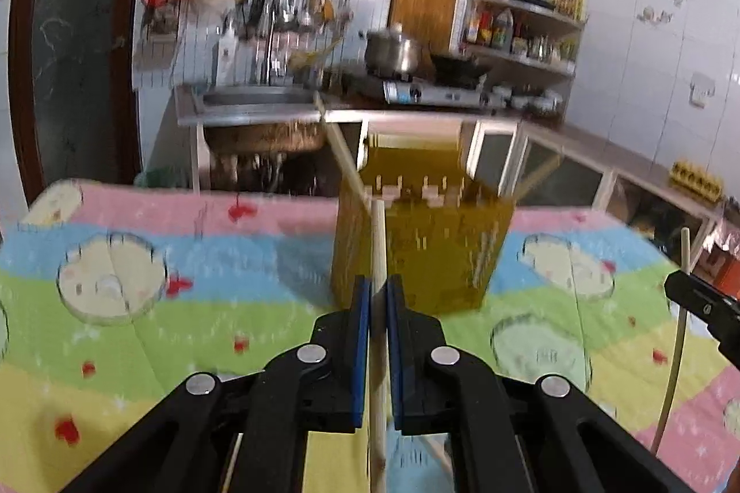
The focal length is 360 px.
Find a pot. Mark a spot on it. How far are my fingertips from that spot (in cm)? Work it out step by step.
Where the fingertips would meet: pixel (376, 291), depth ≈ 13.1 cm
Pot: pixel (394, 52), depth ≈ 134.4 cm
Forward = object depth − fingertip depth = 134.4 − 13.1 = 121.3 cm
Right of the fingertips ≈ 7.1 cm
Down from the fingertips ≈ -62.4 cm
Total distance = √(forward² + right² + down²) = √(121.3² + 7.1² + (-62.4)²) = 136.6 cm
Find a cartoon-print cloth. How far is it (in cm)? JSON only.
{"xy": [116, 293], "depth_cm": 27.7}
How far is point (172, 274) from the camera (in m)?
0.33
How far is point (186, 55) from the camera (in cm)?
124.7
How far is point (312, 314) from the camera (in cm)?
32.3
